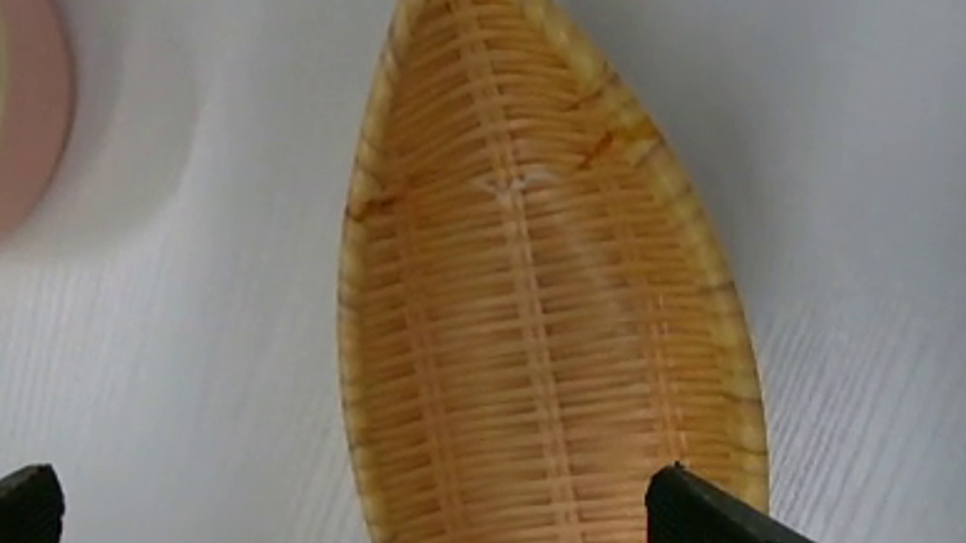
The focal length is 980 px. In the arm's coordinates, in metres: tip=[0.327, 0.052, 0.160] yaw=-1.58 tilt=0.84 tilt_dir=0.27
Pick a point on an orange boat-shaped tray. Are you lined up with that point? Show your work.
Orange boat-shaped tray: pixel (546, 347)
Going straight down, the gripper lands at: (489, 389)
Error right in the image ≈ 0.015 m
Error up in the image ≈ 0.012 m
Image right, in the arm's axes = (cos(yaw), sin(yaw)) = (cos(-1.58), sin(-1.58)) = (-0.009, -1.000)
Image up, in the arm's axes = (-sin(yaw), cos(yaw)) = (1.000, -0.009)
Move = error right × image right + error up × image up = 0.015 × (-0.009, -1.000) + 0.012 × (1.000, -0.009) = (0.012, -0.015) m
Goal = tip + move = (0.327, 0.052) + (0.012, -0.015) = (0.339, 0.037) m
Distance to move = √(0.012² + (-0.015)²) = 0.019 m
Lined up (within 0.02 m)? 0.019 < 0.02, so yes
